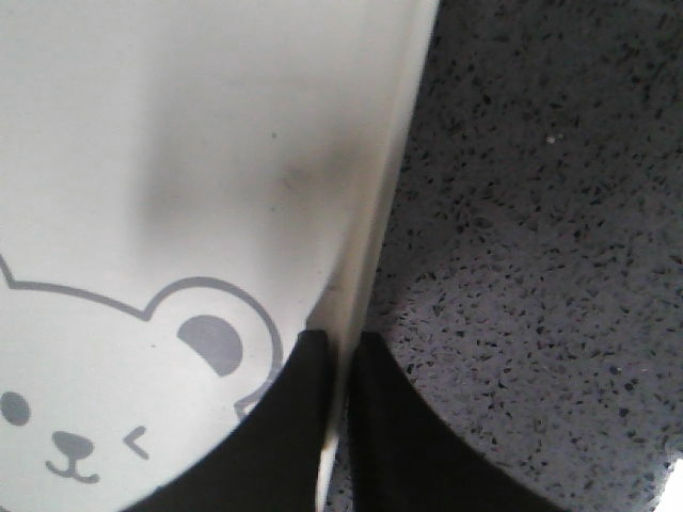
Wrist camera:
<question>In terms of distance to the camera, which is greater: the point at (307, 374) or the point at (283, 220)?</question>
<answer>the point at (283, 220)</answer>
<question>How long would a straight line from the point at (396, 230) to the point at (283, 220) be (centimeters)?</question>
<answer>4.1 cm</answer>
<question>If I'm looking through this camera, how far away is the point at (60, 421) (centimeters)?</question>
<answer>16.6 cm</answer>
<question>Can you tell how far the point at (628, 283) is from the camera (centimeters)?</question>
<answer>14.9 cm</answer>
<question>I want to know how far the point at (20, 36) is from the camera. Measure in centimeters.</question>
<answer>11.6 cm</answer>
